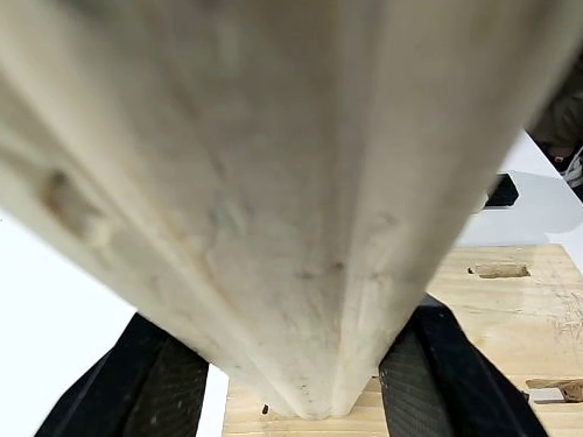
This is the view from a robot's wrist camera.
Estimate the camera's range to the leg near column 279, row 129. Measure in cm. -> 4.0 centimeters
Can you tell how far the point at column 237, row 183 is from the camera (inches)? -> 1.7 inches
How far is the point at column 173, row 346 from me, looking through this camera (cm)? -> 6.4 centimeters
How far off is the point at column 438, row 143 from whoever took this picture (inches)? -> 1.7 inches
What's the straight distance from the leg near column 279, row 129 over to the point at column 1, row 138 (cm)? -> 3.0 centimeters
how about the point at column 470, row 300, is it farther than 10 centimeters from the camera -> yes
